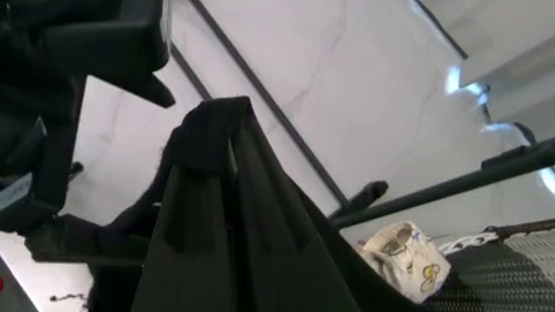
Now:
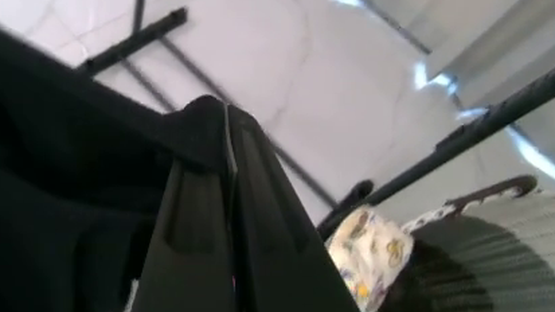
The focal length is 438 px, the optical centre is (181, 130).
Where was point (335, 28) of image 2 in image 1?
[373, 15]
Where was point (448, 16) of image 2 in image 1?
[496, 22]
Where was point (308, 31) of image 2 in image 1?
[345, 13]
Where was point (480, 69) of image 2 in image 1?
[518, 83]
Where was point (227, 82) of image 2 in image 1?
[253, 54]
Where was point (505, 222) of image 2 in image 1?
[536, 254]
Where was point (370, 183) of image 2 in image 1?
[385, 185]
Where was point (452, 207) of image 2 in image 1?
[494, 235]
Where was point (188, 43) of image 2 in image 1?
[217, 4]
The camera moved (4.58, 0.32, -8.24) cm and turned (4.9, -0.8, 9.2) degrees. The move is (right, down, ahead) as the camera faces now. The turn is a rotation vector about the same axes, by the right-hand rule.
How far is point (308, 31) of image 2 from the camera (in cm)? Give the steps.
Match in image 1: (345, 13)
Lens distortion: small
Without the rotation = (345, 13) rotated by (-4.9, 0.8, -9.2) degrees = (331, 27)
Shift in x = 331 - 308 = 23 px
Pixels from centre = 331 - 181 = 150 px
Depth = (focal length × move right - pixels from centre × move ahead) / shift = (438 × 4.58 - 150 × (-8.24)) / 23 = (2006.04 - (-1236)) / 23 = 3242.04 / 23 = 141.0 cm
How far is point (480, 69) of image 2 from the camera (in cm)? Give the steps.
Match in image 1: (518, 83)
Lens distortion: too large to triangulate
Depth ≈ 129.8 cm
